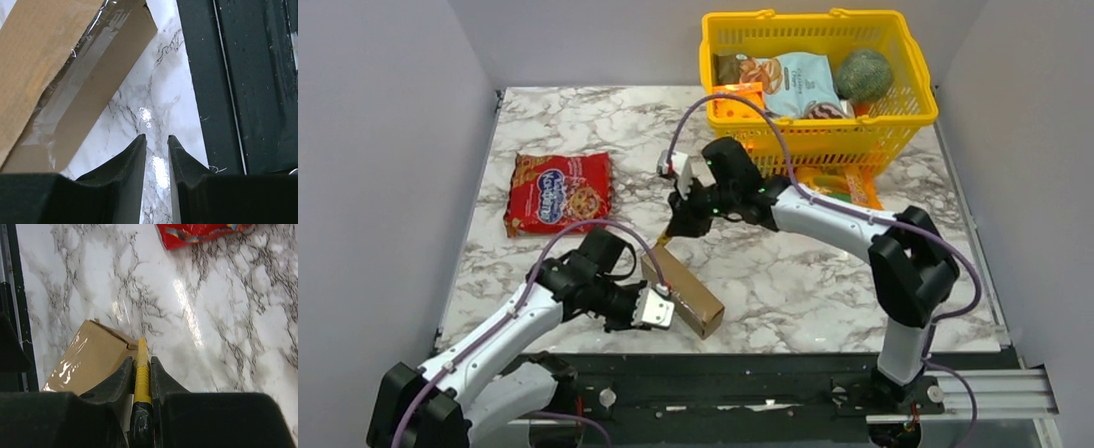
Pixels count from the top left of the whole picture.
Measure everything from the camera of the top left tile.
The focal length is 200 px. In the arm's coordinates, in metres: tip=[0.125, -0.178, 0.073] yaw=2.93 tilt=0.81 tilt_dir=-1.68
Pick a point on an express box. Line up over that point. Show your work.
Express box: pixel (41, 45)
Going straight down, the gripper lands at: (165, 128)
Gap right in the picture ~ -0.058 m
Gap up in the picture ~ 0.059 m
Picture right, in the arm's axes = (cos(yaw), sin(yaw)) = (cos(2.93), sin(2.93)) = (-0.978, 0.210)
Picture up, in the arm's axes = (-sin(yaw), cos(yaw)) = (-0.210, -0.978)
Move = gap right * picture right + gap up * picture up = -0.058 * (-0.978, 0.210) + 0.059 * (-0.210, -0.978) = (0.044, -0.070) m
Goal = tip + move = (0.125, -0.178) + (0.044, -0.070) = (0.169, -0.248) m
Distance to move = sqrt(0.044**2 + (-0.070)**2) = 0.083 m
Lined up already (within 0.02 m)? 0.083 >= 0.02, so no
